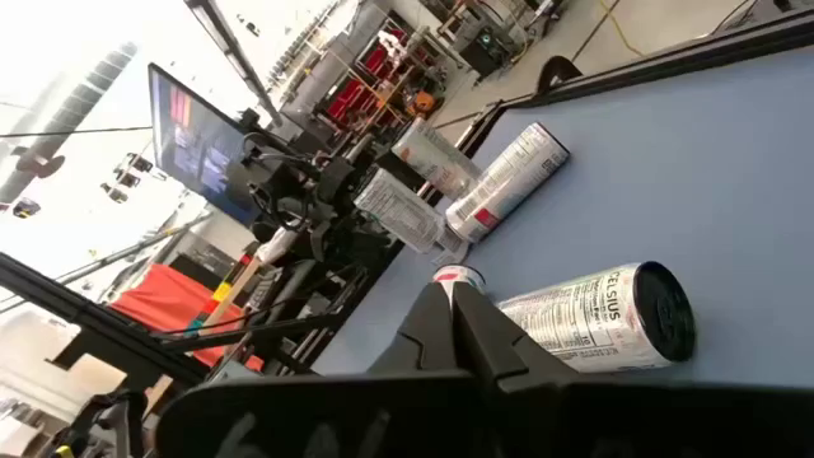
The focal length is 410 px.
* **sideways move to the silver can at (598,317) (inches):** right: 3.4
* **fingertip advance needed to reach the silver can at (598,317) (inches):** 3.4
